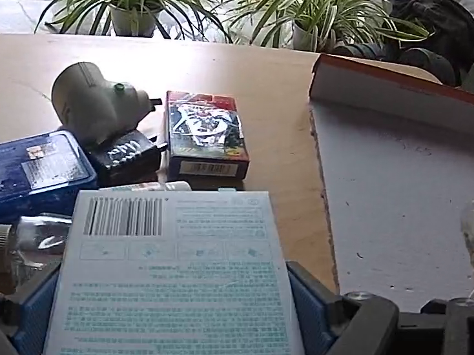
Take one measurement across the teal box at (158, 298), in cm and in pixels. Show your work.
Real size ≈ 5.9 cm
Endpoints: (54, 301), (291, 296)
Apparent size = √((291 − 54)² + (301 − 296)²) = 237 px
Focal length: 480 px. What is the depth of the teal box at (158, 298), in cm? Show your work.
Depth = focal length × real size / apparent size = 480 × 5.9 / 237 = 11.9 cm
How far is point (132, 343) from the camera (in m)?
0.104
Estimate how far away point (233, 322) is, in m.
0.109
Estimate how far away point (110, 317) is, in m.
0.109
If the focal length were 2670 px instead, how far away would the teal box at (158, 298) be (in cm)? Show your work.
Depth = focal length × real size / apparent size = 2670 × 5.9 / 237 = 66.5 cm
